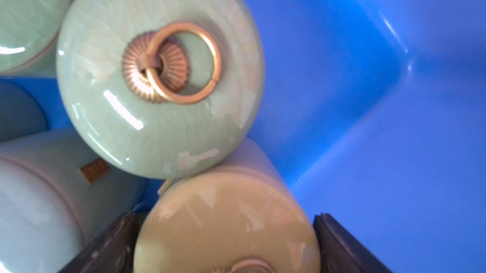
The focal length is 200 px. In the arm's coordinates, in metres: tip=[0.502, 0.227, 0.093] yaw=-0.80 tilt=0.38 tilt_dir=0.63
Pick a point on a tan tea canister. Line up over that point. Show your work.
Tan tea canister: pixel (224, 242)
Going straight down, the gripper lands at: (230, 226)
Error right in the image ≈ -0.004 m
Error up in the image ≈ 0.012 m, after correcting for the viewing angle (in raw pixels, the point is below the landing spot)
Image right, in the arm's axes = (cos(yaw), sin(yaw)) = (cos(-0.80), sin(-0.80)) = (0.697, -0.717)
Image up, in the arm's axes = (-sin(yaw), cos(yaw)) = (0.717, 0.697)
Move = error right * image right + error up * image up = -0.004 * (0.697, -0.717) + 0.012 * (0.717, 0.697) = (0.006, 0.011) m
New position = tip + move = (0.502, 0.227) + (0.006, 0.011) = (0.508, 0.238) m
Length of the move = sqrt(0.006^2 + 0.011^2) = 0.013 m
Lined up to begin with (within 0.02 m)? 0.013 < 0.02, so yes
